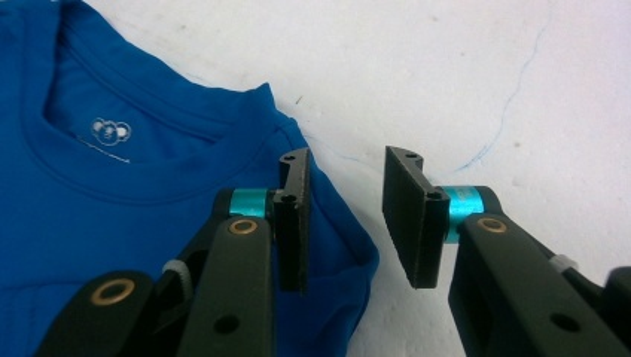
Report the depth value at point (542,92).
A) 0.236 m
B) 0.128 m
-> B) 0.128 m
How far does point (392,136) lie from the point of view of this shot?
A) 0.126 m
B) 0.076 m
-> A) 0.126 m
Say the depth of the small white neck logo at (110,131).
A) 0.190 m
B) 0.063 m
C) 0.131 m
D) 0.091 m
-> C) 0.131 m
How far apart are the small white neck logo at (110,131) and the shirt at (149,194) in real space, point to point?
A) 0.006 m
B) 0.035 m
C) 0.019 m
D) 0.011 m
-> B) 0.035 m
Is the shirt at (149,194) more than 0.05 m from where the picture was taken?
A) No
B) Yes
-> B) Yes
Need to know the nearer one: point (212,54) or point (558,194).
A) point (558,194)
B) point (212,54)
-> A) point (558,194)
